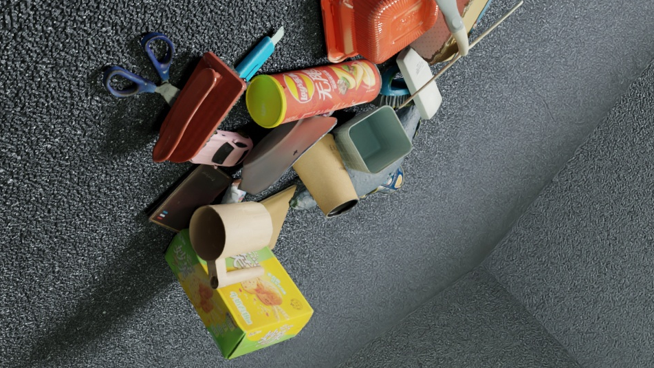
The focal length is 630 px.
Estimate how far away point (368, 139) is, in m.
1.021
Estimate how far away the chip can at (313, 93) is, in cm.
90.0
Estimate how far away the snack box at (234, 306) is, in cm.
102.1
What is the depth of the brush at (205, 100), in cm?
74.5
